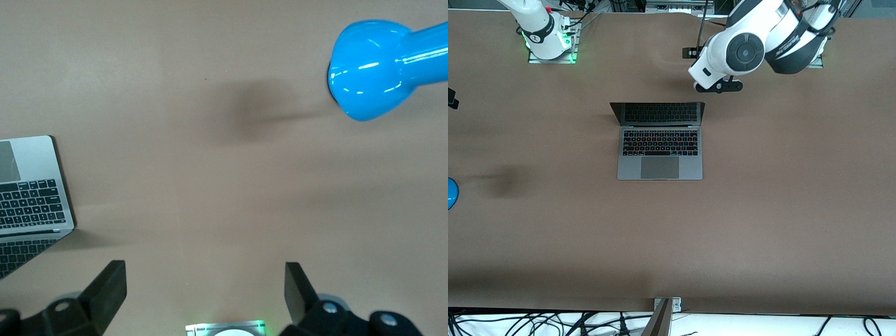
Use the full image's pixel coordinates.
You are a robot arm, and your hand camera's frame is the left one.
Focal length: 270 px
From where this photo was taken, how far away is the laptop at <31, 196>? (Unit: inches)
22.6 inches.
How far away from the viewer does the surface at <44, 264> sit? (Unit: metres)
0.625 metres.
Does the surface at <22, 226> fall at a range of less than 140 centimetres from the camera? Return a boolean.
True
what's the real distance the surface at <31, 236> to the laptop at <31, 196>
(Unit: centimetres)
9.5 centimetres.
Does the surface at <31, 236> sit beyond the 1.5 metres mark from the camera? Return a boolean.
False
